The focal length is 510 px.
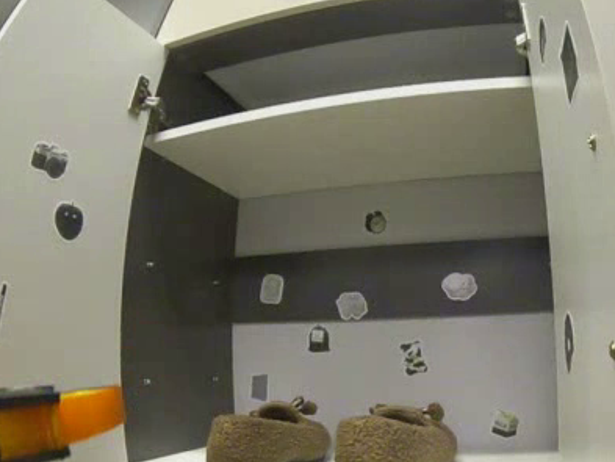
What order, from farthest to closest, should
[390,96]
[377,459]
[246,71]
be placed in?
[246,71], [390,96], [377,459]

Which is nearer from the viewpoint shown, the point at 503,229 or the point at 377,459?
the point at 377,459

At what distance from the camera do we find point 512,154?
678 millimetres

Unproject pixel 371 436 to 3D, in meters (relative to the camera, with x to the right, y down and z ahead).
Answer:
(0.054, 0.222, 0.443)

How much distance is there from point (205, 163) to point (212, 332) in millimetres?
299

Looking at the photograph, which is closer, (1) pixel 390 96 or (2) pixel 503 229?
(1) pixel 390 96

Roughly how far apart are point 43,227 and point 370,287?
0.52m

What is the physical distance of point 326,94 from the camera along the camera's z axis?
0.82m

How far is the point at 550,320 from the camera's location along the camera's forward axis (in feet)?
2.25

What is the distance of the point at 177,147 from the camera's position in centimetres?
66.1

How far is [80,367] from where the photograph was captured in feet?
1.68

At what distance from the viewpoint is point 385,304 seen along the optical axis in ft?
2.58

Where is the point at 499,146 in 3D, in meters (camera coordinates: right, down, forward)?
(0.258, -0.138, 0.651)

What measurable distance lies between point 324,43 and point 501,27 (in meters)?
0.24

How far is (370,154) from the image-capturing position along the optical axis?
0.71 metres

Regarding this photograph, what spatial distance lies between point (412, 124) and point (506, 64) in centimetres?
23.5

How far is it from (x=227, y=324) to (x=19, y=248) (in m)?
0.46

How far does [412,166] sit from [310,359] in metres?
0.39

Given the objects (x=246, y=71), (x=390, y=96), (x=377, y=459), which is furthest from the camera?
(x=246, y=71)

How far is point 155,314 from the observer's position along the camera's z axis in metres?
0.66

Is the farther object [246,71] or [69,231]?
[246,71]

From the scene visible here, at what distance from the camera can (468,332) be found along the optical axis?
0.73m

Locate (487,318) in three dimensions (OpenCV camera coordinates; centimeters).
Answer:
(27.3, 15.1, 72.3)
